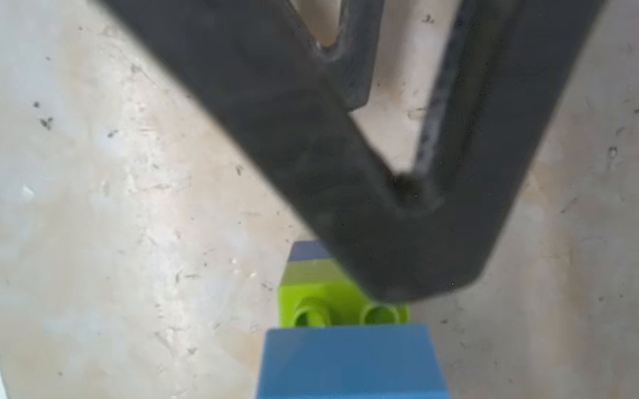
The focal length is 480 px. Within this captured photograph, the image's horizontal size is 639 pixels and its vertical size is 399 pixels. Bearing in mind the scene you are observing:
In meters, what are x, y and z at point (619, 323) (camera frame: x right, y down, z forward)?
(0.098, 0.037, 0.151)

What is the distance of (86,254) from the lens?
15.8cm

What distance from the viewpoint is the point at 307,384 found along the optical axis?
80mm

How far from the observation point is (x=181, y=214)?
15.4 cm

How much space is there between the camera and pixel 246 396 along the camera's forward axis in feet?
0.53

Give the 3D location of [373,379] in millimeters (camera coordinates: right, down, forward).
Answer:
(9, 28, 80)

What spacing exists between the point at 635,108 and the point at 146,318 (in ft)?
0.54

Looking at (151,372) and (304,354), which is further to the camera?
(151,372)

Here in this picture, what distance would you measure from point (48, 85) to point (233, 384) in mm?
103

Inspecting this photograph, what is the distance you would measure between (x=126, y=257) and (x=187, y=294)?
0.072 ft

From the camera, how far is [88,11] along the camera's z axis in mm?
145

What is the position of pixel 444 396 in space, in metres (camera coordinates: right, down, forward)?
(0.020, 0.029, 0.078)

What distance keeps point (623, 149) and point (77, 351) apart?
0.18 metres

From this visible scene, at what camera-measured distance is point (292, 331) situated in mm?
93

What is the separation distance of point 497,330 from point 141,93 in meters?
0.13

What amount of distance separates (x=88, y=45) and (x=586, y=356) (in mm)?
180

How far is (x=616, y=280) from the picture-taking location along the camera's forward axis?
0.15 meters

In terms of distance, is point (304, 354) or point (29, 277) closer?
point (304, 354)

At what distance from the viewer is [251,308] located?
0.517 ft

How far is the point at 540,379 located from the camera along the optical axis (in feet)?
0.51
